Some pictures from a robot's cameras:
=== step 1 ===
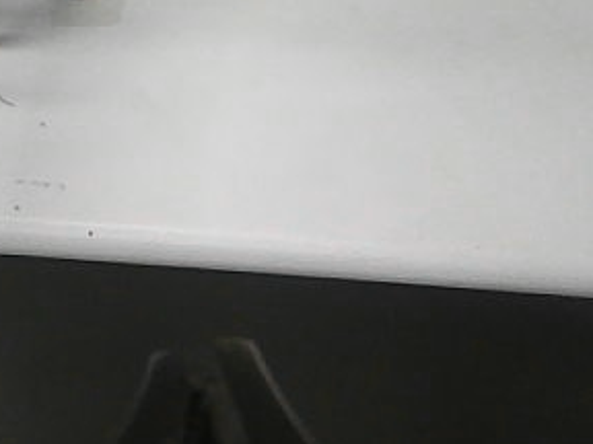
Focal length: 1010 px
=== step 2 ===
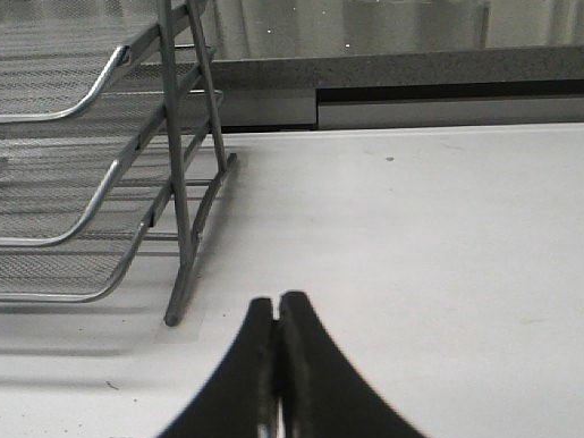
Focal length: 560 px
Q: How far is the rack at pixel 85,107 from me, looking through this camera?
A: 31.4 cm.
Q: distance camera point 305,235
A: 49.4 cm.
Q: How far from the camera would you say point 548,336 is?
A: 37.6 cm.
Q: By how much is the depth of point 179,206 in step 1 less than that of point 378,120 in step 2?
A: 30.1 cm.
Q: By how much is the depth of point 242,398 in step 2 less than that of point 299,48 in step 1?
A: 34.6 cm.
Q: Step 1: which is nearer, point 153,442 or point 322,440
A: Point 153,442.
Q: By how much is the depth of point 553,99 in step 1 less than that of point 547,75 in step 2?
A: 22.6 cm.
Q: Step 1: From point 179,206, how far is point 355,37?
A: 10.4 cm.
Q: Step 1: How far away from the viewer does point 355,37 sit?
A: 42.5 cm.
